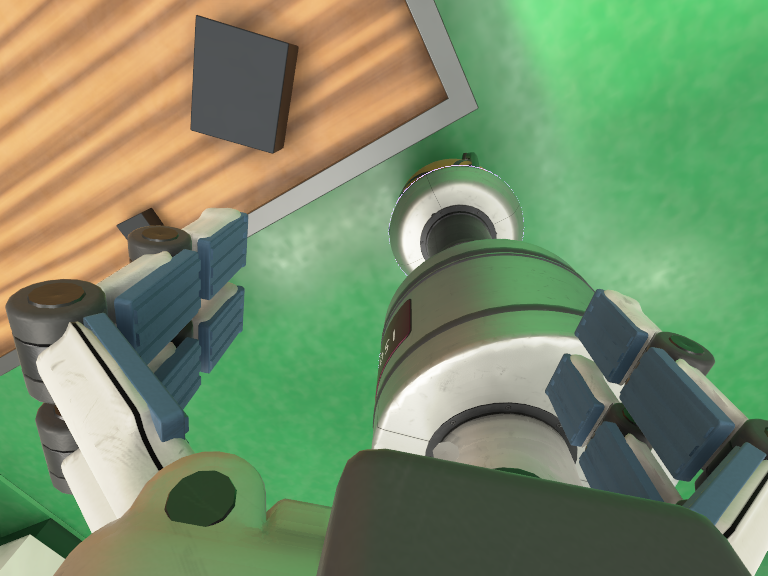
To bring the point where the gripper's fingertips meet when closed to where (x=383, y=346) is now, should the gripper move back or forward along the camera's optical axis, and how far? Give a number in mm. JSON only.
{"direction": "forward", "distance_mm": 413}

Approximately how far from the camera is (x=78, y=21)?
522 millimetres

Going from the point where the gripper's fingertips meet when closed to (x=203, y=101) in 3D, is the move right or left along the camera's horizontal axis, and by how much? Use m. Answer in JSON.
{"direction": "left", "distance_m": 0.235}

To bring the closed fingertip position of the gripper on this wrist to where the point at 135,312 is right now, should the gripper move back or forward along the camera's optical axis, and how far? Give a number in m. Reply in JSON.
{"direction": "back", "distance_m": 0.067}

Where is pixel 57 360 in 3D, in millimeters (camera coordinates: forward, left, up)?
(71, 56, -13)

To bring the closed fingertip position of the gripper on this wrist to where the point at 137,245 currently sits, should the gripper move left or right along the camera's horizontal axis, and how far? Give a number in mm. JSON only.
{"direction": "left", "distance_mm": 70}

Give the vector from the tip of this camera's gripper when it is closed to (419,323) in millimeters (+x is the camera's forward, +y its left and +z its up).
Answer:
(332, -32, -34)

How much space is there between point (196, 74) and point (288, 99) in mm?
111

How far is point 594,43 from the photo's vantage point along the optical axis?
3.910 feet

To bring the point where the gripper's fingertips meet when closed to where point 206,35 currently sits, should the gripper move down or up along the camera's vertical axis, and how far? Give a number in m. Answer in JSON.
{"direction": "up", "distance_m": 0.303}

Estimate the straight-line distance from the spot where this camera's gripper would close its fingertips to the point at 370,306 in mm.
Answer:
1487

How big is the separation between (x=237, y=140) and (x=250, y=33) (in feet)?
0.40

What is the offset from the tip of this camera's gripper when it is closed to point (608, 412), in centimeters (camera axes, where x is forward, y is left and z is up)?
(-2.0, -6.1, -3.2)

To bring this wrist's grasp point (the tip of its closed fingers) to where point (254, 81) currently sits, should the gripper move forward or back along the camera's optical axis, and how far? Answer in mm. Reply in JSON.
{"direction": "forward", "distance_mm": 348}

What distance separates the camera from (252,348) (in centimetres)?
176.0

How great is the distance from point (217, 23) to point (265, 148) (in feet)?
0.47

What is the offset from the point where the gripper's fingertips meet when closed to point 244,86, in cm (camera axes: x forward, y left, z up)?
(35.1, 18.0, 25.4)

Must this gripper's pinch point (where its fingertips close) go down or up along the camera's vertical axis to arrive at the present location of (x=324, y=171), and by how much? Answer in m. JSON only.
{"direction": "up", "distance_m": 0.169}

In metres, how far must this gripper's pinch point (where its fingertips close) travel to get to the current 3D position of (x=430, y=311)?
0.34

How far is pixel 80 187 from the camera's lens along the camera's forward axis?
2.041 ft
